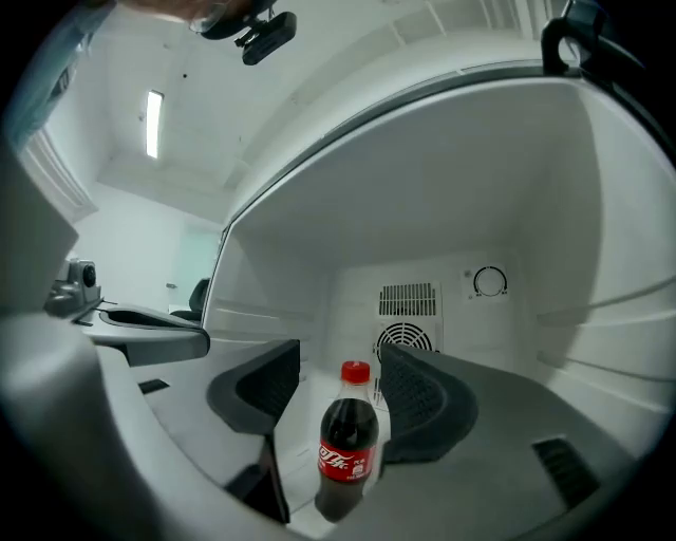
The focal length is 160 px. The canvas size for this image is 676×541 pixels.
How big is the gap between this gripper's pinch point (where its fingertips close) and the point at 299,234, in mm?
137

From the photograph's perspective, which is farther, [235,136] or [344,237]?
[235,136]

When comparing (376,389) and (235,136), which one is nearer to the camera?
(376,389)

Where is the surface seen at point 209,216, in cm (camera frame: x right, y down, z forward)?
(-288.3, -107.0, 287.3)

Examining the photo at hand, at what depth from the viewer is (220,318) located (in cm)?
17.9

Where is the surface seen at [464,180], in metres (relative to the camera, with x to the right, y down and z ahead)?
(0.090, -0.061, 0.090)

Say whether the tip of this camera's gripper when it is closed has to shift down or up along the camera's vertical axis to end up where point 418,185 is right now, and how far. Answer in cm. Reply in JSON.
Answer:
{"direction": "up", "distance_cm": 11.3}

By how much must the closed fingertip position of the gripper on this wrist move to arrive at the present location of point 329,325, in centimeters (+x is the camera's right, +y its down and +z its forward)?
(-1.5, 7.1, 20.1)

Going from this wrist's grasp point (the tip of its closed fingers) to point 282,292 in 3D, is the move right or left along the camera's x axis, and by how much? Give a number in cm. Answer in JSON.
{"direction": "left", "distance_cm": 9.1}

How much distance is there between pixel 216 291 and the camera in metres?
0.182

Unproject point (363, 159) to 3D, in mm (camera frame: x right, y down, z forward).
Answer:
(16, -72, 96)

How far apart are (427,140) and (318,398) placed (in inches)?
16.05

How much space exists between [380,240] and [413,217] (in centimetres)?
5.7

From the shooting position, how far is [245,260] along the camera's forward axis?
0.712 feet

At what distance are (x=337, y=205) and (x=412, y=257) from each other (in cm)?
14.7

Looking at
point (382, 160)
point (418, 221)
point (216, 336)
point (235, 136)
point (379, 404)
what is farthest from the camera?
point (235, 136)

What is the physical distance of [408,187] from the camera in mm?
111

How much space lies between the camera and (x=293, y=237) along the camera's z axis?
0.208 m

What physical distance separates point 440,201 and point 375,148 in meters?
0.071

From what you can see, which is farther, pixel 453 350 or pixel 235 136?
pixel 235 136

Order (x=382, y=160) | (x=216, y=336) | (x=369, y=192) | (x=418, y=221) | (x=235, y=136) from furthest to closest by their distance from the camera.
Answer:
(x=235, y=136) → (x=216, y=336) → (x=418, y=221) → (x=369, y=192) → (x=382, y=160)

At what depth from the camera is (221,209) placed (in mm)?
3070

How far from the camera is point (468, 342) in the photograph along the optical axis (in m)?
0.163

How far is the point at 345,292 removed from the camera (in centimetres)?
30.6

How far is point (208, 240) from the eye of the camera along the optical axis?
282.2 cm

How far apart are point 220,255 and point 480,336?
37.1 cm

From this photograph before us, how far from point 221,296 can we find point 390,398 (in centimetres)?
22.4
